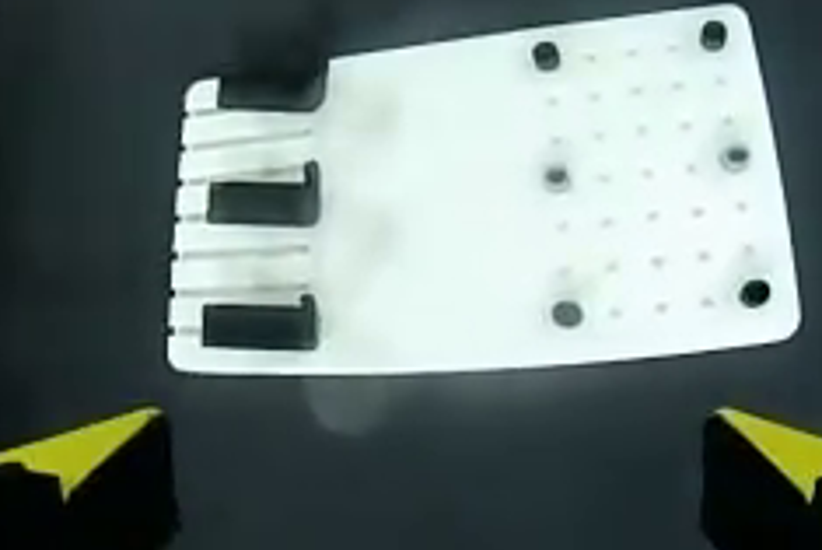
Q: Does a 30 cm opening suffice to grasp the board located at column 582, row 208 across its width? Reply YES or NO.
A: YES
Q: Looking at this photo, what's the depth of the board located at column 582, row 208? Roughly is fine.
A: 32 cm or so.
